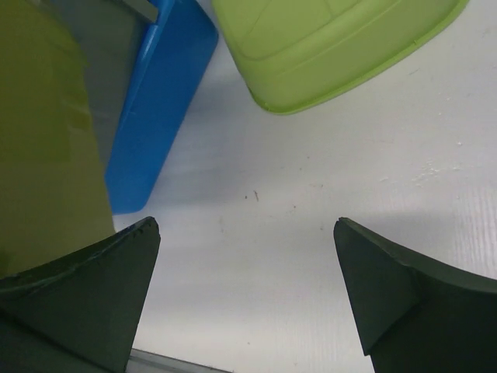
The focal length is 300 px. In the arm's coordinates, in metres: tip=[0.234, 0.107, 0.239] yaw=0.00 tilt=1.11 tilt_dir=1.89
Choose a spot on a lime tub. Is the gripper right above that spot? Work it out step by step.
Lime tub: at (300, 52)
Going straight down, the gripper lands at: (352, 227)
Error right in the image ≈ -0.027 m
Error up in the image ≈ 0.177 m
Image right, in the arm's axes = (cos(yaw), sin(yaw)) = (cos(0.00), sin(0.00)) = (1.000, 0.000)
Image up, in the arm's axes = (-sin(yaw), cos(yaw)) = (0.000, 1.000)
Move = error right × image right + error up × image up = -0.027 × (1.000, 0.000) + 0.177 × (0.000, 1.000) = (-0.027, 0.177) m
Target = tip + move = (0.234, 0.107) + (-0.027, 0.177) = (0.207, 0.284) m
Distance to move = √((-0.027)² + 0.177²) = 0.179 m
Lined up (within 0.02 m)? 0.179 ≥ 0.02, so no
